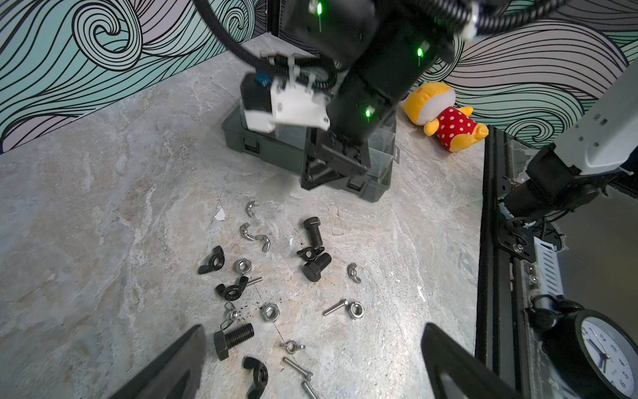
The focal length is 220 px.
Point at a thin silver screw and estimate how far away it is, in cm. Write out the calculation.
Location: (342, 304)
Edge pixels: (322, 313), (347, 301)
Size in pixels = sqrt((347 - 322)^2 + (313 - 301)^2) = 28 px
True size ≈ 3.6 cm
Distance from the camera = focal length * true size / size in pixels = 220 * 3.6 / 28 = 28.3 cm
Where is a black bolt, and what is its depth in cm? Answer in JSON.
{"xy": [224, 341], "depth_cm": 24.0}
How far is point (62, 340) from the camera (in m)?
0.229
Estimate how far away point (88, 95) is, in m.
0.405
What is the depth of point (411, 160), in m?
0.491
